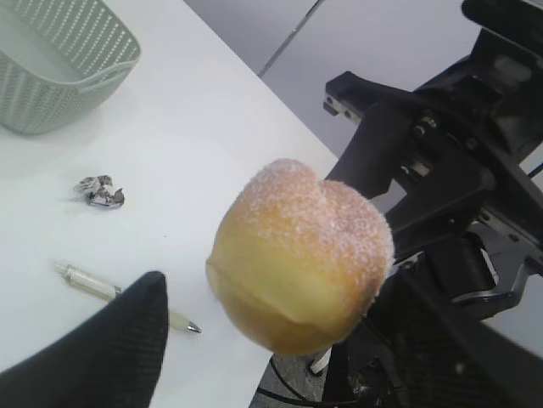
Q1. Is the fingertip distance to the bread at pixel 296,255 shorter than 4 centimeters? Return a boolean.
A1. True

